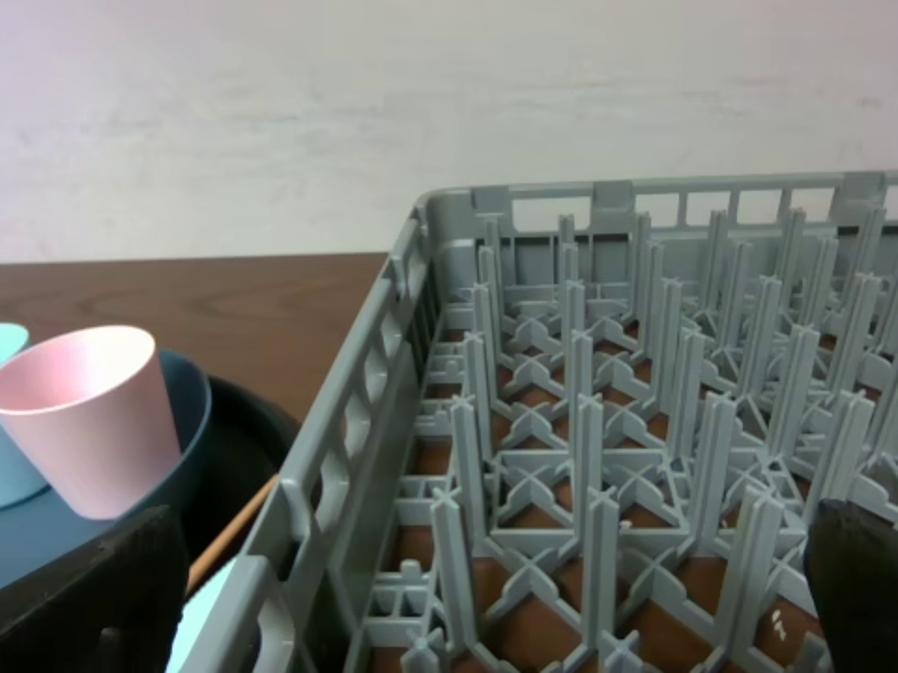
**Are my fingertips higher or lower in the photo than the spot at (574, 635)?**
Higher

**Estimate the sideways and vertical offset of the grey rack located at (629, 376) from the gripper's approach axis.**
Right 0.081 m, down 0.113 m

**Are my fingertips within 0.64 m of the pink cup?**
Yes

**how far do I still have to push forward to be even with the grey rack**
0.266 m

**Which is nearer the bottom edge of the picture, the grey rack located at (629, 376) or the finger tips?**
The finger tips

